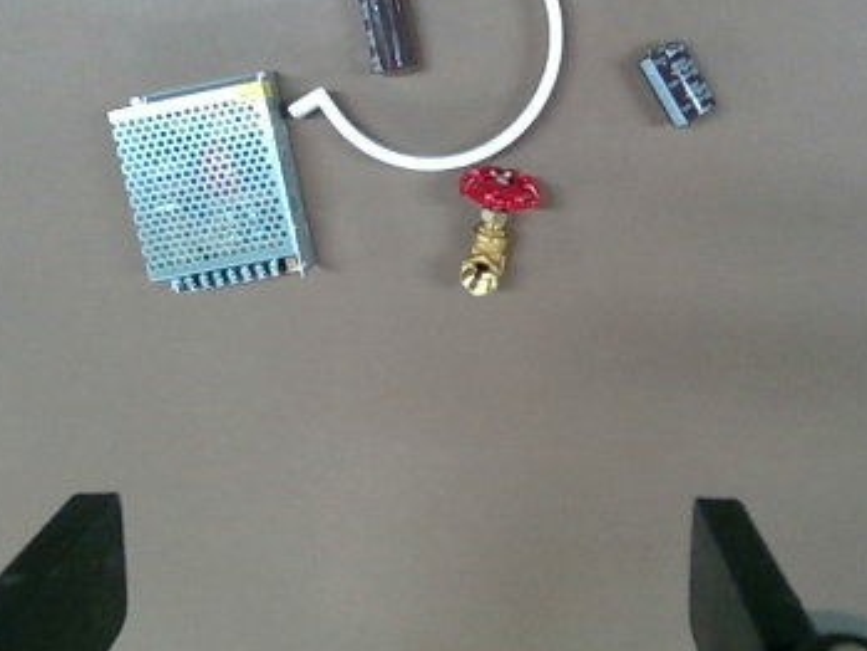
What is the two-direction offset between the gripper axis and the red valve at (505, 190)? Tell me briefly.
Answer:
Translate 3.2 cm right and 2.4 cm up.
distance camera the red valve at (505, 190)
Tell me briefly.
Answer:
The depth is 58.3 cm.
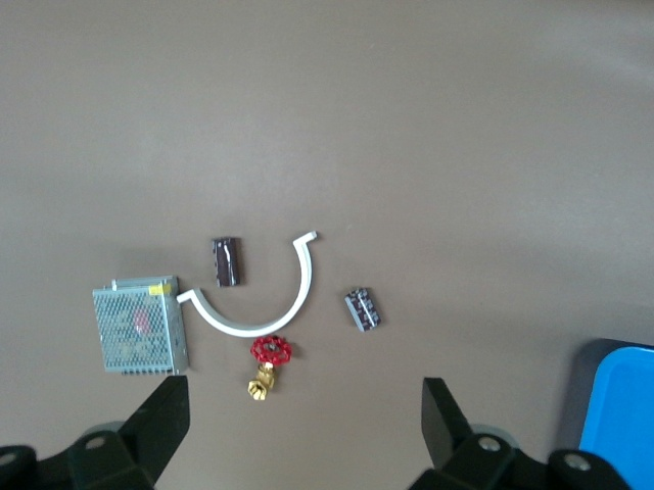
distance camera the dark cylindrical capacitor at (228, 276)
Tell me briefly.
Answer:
The depth is 49.7 cm.
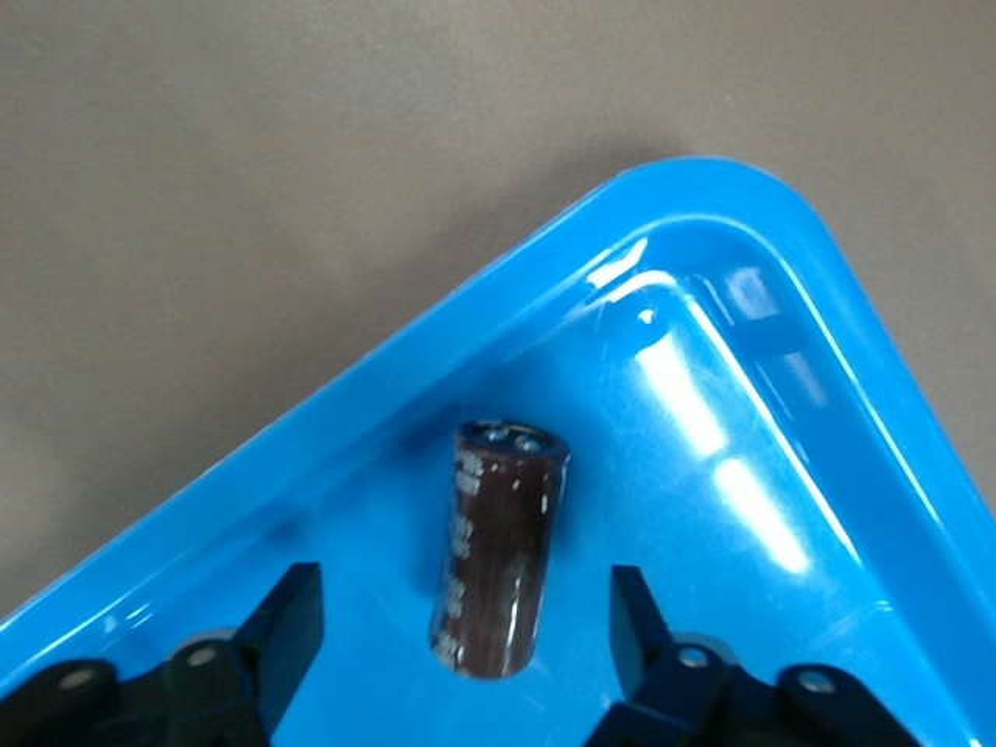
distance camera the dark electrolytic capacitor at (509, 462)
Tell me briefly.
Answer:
The depth is 13.7 cm.
